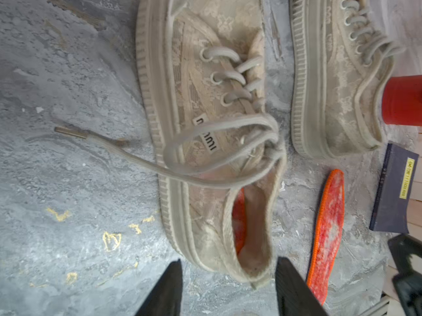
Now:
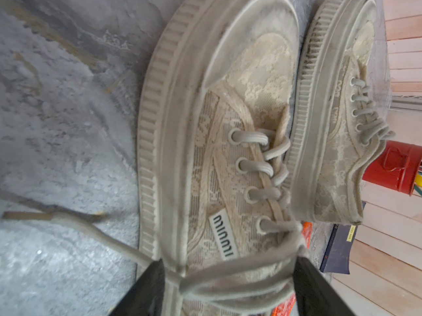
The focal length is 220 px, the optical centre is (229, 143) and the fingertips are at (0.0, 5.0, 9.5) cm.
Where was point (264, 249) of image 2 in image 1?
[239, 137]
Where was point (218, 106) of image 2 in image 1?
[184, 30]
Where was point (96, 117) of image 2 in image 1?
[106, 64]
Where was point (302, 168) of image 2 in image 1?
[309, 105]
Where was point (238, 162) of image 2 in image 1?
[212, 76]
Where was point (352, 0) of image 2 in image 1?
out of view
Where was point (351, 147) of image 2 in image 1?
[354, 71]
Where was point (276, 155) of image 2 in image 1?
[248, 67]
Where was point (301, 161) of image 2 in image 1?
[307, 99]
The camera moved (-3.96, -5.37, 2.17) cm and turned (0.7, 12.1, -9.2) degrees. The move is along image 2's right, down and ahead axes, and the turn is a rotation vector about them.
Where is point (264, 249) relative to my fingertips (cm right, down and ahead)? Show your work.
In image 1: (239, 137)
Lens distortion: small
With the camera's turn undone = (239, 137) rotated by (-0.7, -12.1, 9.2) degrees = (193, 138)
Parallax in y = 138 - 249 = -111 px
Pixels from centre = 138 - 143 = -5 px
Depth = (focal length × move down - pixels from centre × move ahead) / parallax = (220 × (-5.37) - (-5) × 2.17) / (-111) = (-1181.4 - (-10.85)) / (-111) = -1170.55 / (-111) = 10.5 cm
Right of the camera ≈ 1.6 cm
Down from the camera ≈ 4.7 cm
From the fingertips = (right, down, depth) - fingertips = (1.6, 4.7, 10.5) - (0.0, 5.0, 9.5) = (1.6, -0.3, 1.0) cm
Is that point where the fingertips would close? maybe
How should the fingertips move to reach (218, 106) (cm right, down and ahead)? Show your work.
In image 1: (184, 30)
Lens distortion: small
With the camera's turn undone = (184, 30) rotated by (-0.7, -12.1, 9.2) degrees = (153, 17)
Parallax in y = 17 - 106 = -89 px
Pixels from centre = 17 - 143 = -126 px
Depth = (focal length × move down - pixels from centre × move ahead) / parallax = (220 × (-5.37) - (-126) × 2.17) / (-89) = (-1181.4 - (-273.42)) / (-89) = -907.98 / (-89) = 10.2 cm
Right of the camera = (x - centre x) × depth / focal length = (218 - 229) × 10.2 / 220 = -0.5 cm
Down from the camera = (y - centre y) × depth / focal length = (106 - 143) × 10.2 / 220 = -1.7 cm
From the fingertips = (right, down, depth) - fingertips = (-0.5, -1.7, 10.2) - (0.0, 5.0, 9.5) = (-0.5, -6.7, 0.7) cm
Is that point where the fingertips would close? no
